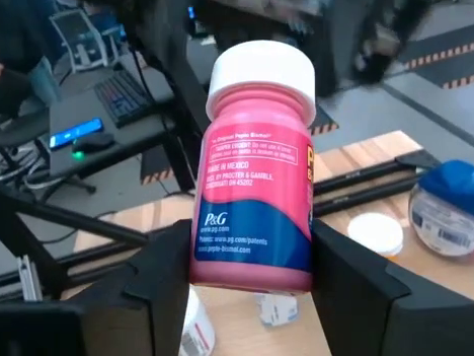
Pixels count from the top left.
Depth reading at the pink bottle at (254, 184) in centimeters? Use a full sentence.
The pink bottle at (254, 184) appears at a camera distance of 9 cm.
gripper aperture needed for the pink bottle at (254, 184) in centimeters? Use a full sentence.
The breadth of the pink bottle at (254, 184) is about 3 cm.
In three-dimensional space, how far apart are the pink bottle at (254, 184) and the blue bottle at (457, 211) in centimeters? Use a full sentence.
The distance of the pink bottle at (254, 184) from the blue bottle at (457, 211) is about 28 cm.
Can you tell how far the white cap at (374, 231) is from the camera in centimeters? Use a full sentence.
The picture puts the white cap at (374, 231) at a depth of 29 cm.
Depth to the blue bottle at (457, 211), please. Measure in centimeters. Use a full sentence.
From where the picture was taken, the blue bottle at (457, 211) is about 28 cm away.
